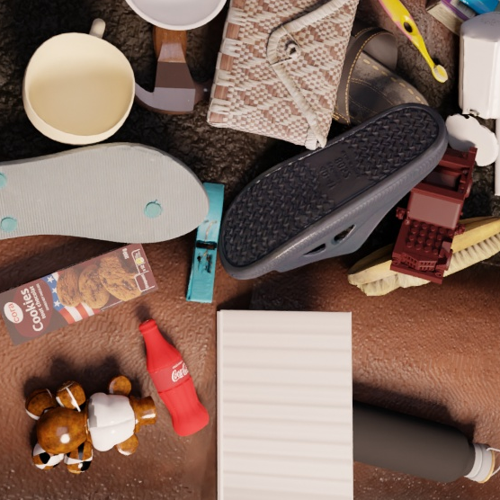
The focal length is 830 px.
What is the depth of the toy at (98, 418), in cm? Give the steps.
Edges: (26, 413), (156, 413)
Actual size parallel to the image plane ~ 12.4 cm
Apparent size = 156 - 26 = 130 px
Depth = focal length * actual size / apparent size = 830 * 12.4 / 130 = 79.2 cm
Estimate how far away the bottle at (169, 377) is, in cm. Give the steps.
Edges: (145, 321), (196, 433)
Actual size parallel to the image plane ~ 12.3 cm
Apparent size = sqrt((196 - 145)**2 + (433 - 321)**2) = 123 px
Depth = focal length * actual size / apparent size = 830 * 12.3 / 123 = 83.0 cm
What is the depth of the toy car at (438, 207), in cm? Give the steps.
Edges: (449, 148), (411, 276)
Actual size parallel to the image plane ~ 14.2 cm
Apparent size = sqrt((449 - 411)**2 + (276 - 148)**2) = 134 px
Depth = focal length * actual size / apparent size = 830 * 14.2 / 134 = 88.0 cm
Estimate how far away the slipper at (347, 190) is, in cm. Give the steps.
Edges: (218, 255), (447, 142)
Actual size parallel to the image plane ~ 26.5 cm
Apparent size = sqrt((447 - 218)**2 + (255 - 142)**2) = 255 px
Depth = focal length * actual size / apparent size = 830 * 26.5 / 255 = 86.3 cm
